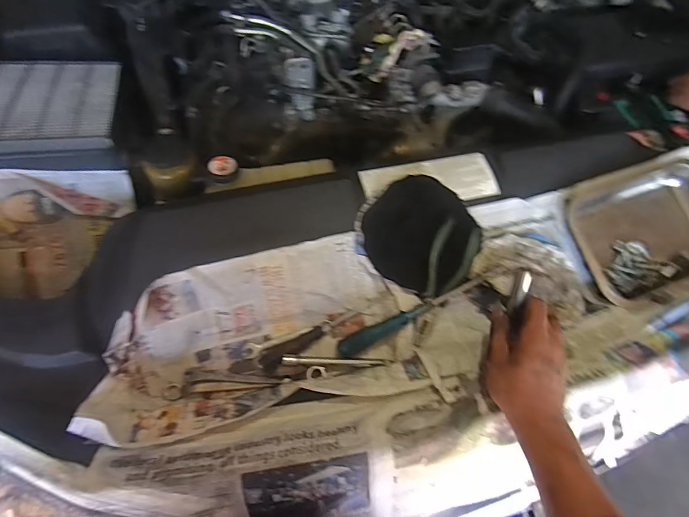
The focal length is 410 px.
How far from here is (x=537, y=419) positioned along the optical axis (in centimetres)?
42.9

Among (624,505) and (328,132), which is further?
(624,505)

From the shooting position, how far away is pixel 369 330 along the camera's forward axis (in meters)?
0.570

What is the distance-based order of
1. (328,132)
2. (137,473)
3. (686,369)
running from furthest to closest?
(328,132), (686,369), (137,473)

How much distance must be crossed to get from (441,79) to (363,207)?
0.381 metres

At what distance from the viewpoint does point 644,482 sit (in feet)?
4.269

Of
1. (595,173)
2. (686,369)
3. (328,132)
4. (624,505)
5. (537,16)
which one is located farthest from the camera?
(624,505)

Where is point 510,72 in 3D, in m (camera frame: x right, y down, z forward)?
(0.406, -0.455, 0.996)

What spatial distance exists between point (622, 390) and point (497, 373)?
17.7cm

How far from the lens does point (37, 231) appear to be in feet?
2.320

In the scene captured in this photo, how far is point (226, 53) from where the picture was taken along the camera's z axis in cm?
91.7

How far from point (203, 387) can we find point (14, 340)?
0.237 metres

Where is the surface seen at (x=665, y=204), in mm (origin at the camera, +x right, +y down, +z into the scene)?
(544, -91, 690)

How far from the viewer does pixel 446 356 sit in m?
0.546

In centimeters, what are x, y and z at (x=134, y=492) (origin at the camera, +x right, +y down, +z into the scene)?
(-22.0, 24.6, 42.7)

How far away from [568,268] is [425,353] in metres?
0.267

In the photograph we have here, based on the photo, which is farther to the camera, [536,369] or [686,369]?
[686,369]

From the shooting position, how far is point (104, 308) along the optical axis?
546 millimetres

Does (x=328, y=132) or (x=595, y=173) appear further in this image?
(x=328, y=132)

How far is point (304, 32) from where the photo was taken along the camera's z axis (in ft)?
3.044

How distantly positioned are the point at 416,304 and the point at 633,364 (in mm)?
280

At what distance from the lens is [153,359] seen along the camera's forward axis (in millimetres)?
548

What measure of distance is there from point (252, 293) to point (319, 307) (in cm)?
9.6
